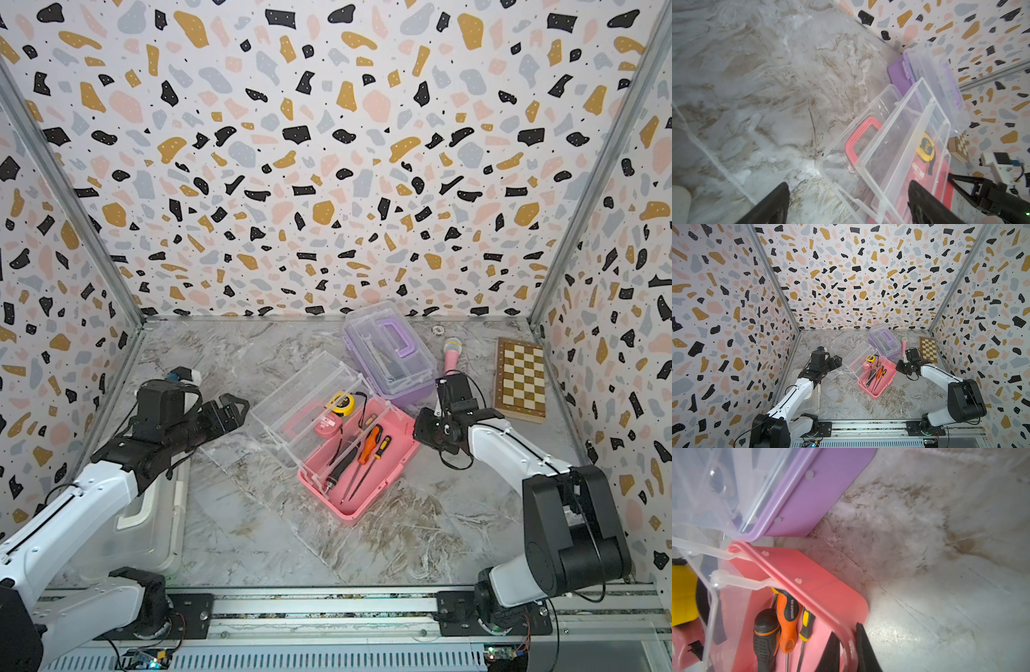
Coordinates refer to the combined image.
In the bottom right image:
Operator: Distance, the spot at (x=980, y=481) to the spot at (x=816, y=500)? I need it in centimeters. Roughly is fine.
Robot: Roughly 14 cm in a straight line.
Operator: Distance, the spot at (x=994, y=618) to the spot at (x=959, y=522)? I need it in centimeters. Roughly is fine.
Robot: Roughly 8 cm in a straight line.
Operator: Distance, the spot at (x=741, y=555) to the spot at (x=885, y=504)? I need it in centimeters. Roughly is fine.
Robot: Roughly 15 cm in a straight line.
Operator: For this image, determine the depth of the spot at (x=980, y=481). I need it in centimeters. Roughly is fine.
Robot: 10 cm, roughly.
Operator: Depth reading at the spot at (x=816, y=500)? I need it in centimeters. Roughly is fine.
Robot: That's 13 cm.
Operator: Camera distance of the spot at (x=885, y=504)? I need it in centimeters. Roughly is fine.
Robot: Its depth is about 13 cm.
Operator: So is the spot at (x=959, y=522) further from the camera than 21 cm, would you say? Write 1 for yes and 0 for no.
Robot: 0
